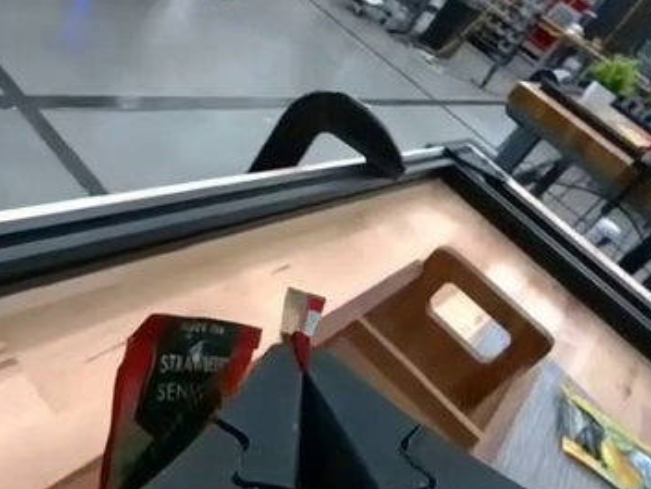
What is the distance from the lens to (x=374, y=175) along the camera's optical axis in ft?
1.53

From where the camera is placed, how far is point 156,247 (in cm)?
27.8

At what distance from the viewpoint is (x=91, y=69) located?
2.27m

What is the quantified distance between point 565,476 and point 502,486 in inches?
12.03

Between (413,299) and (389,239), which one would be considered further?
(389,239)

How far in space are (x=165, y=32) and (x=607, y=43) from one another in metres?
3.39

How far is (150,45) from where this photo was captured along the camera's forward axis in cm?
276.0

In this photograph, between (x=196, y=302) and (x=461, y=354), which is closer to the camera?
(x=196, y=302)

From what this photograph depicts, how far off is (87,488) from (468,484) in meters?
0.15

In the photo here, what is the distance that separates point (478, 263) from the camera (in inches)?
19.34

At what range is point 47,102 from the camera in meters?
1.91

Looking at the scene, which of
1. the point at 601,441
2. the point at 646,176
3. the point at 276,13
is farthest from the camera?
the point at 276,13

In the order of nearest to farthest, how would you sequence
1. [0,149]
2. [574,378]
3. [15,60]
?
[574,378] < [0,149] < [15,60]

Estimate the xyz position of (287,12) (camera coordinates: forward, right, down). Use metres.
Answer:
(4.412, -0.289, -1.678)

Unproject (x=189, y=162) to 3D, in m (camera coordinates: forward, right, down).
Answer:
(2.117, -0.489, -0.294)

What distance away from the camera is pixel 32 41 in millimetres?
2184

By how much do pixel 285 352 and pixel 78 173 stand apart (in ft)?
5.86

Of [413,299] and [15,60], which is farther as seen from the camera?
[15,60]

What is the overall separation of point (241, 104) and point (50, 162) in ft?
4.11

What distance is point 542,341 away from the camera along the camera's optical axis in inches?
11.28

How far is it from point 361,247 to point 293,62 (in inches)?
136.48

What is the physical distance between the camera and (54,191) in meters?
1.59

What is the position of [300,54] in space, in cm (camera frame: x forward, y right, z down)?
(384.3, -17.0, -119.2)
